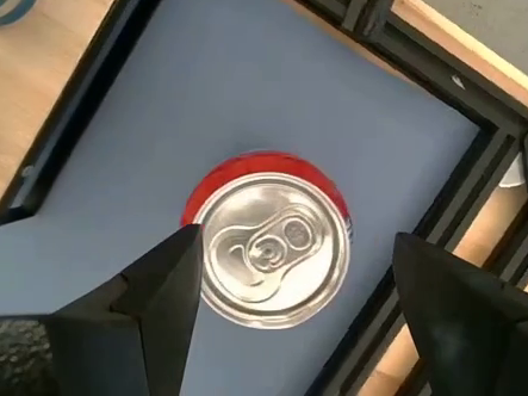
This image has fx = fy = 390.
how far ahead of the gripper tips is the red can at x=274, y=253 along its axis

1 cm

